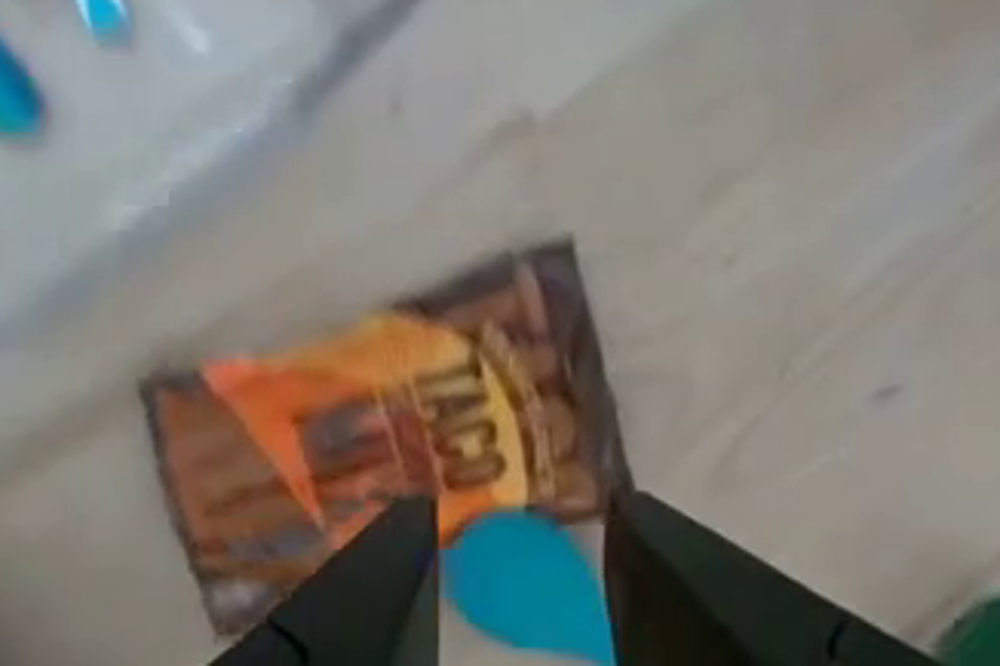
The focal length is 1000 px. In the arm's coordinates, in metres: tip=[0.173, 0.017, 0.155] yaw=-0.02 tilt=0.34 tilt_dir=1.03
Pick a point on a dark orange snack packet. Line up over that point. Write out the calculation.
Dark orange snack packet: pixel (446, 403)
Going straight down, the gripper lands at: (367, 395)
Offset right in the picture: about 0.020 m
Offset up in the picture: about -0.003 m
Picture right, in the arm's axes = (cos(yaw), sin(yaw)) = (cos(-0.02), sin(-0.02)) = (1.000, -0.020)
Picture up, in the arm's axes = (-sin(yaw), cos(yaw)) = (0.020, 1.000)
Move = offset right * picture right + offset up * picture up = 0.020 * (1.000, -0.020) + (-0.003) * (0.020, 1.000) = (0.020, -0.003) m
New position = tip + move = (0.173, 0.017) + (0.020, -0.003) = (0.193, 0.014) m
Length of the move = sqrt(0.020^2 + (-0.003)^2) = 0.02022 m
Lined up to begin with (within 0.02 m)? 0.02022 >= 0.02, so no
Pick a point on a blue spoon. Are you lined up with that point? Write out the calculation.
Blue spoon: pixel (519, 581)
Going straight down, the gripper lands at: (367, 395)
Offset right in the picture: about 0.042 m
Offset up in the picture: about -0.053 m
Picture right, in the arm's axes = (cos(yaw), sin(yaw)) = (cos(-0.02), sin(-0.02)) = (1.000, -0.020)
Picture up, in the arm's axes = (-sin(yaw), cos(yaw)) = (0.020, 1.000)
Move = offset right * picture right + offset up * picture up = 0.042 * (1.000, -0.020) + (-0.053) * (0.020, 1.000) = (0.041, -0.054) m
New position = tip + move = (0.173, 0.017) + (0.041, -0.054) = (0.214, -0.037) m
Length of the move = sqrt(0.041^2 + (-0.054)^2) = 0.068 m
Lined up (within 0.02 m)? 0.068 >= 0.02, so no
